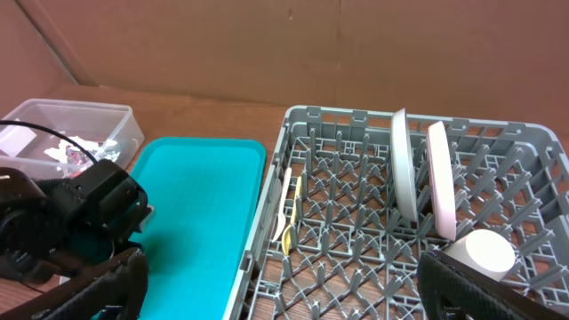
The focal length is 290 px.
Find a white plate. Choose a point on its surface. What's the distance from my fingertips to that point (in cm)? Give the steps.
Where the fingertips would meet: pixel (281, 265), depth ≈ 9.5 cm
White plate: pixel (402, 154), depth ≈ 39.2 cm
Ahead = object depth − fingertip depth = 39.2 − 9.5 = 29.7 cm
Right of the fingertips ≈ 16.4 cm
Down from the fingertips ≈ -4.2 cm
Distance = √(ahead² + right² + down²) = √(29.7² + 16.4² + (-4.2)²) = 34.2 cm
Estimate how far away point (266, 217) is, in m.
0.492
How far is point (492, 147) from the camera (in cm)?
55.4
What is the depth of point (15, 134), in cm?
70.6
